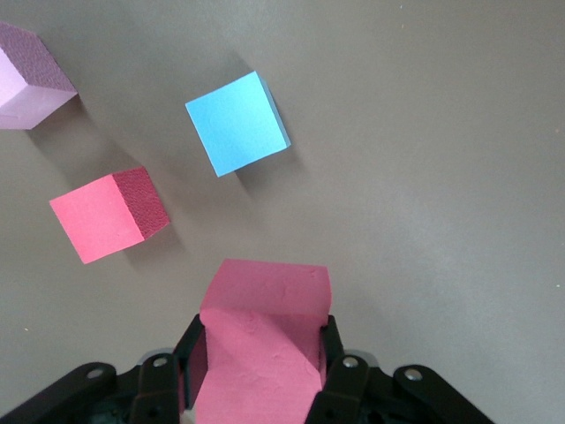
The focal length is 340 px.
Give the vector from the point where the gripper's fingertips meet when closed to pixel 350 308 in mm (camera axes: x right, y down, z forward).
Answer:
(77, 34, 189)

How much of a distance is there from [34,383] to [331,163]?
1.389 feet

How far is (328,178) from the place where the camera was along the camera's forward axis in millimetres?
323

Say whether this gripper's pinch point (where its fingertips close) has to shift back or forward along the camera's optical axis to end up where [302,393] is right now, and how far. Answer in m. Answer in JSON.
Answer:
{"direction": "back", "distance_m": 0.023}

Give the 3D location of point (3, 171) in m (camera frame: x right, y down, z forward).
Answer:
(-0.280, -0.044, 0.337)

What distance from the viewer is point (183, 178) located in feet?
1.08

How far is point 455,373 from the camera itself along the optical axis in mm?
365

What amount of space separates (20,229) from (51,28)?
0.651 feet

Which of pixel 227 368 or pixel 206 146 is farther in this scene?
pixel 206 146

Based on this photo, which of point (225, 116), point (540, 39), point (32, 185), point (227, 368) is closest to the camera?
point (227, 368)

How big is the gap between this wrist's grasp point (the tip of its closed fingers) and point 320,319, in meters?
0.04

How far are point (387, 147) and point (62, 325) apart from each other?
1.288 feet

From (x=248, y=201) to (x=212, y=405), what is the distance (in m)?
0.21

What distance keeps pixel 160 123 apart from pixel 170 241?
11.6cm

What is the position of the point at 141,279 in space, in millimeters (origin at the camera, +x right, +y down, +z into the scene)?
(-151, 67, 358)

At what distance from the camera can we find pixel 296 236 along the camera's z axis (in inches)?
13.29

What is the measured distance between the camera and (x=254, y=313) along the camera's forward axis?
13.7 centimetres

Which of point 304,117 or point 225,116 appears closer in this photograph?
point 225,116

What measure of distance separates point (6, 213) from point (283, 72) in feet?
1.03

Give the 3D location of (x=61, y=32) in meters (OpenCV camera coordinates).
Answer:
(-0.200, -0.164, 0.303)

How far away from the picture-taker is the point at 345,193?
12.78 inches

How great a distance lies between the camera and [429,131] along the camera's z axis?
12.10 inches

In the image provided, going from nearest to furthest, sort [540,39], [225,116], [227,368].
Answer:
1. [227,368]
2. [225,116]
3. [540,39]

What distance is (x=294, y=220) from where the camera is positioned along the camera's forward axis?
33.4cm

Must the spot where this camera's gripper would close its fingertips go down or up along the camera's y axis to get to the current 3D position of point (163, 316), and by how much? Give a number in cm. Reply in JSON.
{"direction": "down", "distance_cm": 4.6}

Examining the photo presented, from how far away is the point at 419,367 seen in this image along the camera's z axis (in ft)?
0.36
